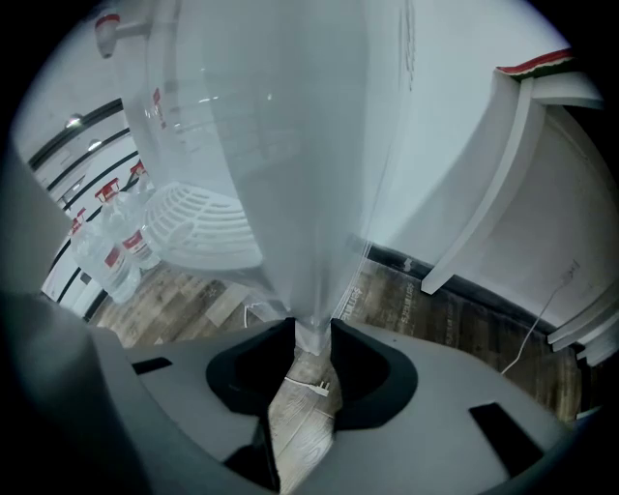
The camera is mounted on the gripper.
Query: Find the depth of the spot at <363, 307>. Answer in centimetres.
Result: 47 centimetres
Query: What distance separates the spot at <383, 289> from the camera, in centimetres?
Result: 51 centimetres
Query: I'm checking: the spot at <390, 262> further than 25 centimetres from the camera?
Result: yes
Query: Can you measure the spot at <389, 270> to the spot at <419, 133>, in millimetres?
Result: 490 millimetres
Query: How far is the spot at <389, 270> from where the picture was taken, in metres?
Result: 0.56 metres
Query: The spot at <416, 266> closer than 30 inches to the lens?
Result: yes
